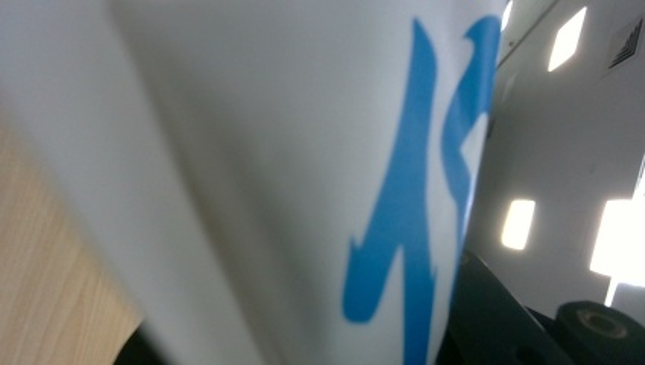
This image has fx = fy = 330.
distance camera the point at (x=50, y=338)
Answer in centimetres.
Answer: Depth: 17.5 cm.
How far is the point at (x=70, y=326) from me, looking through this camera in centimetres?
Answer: The camera is 18.4 cm from the point at (x=70, y=326).
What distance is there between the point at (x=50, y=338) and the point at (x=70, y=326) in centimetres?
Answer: Close to 1.0 cm.
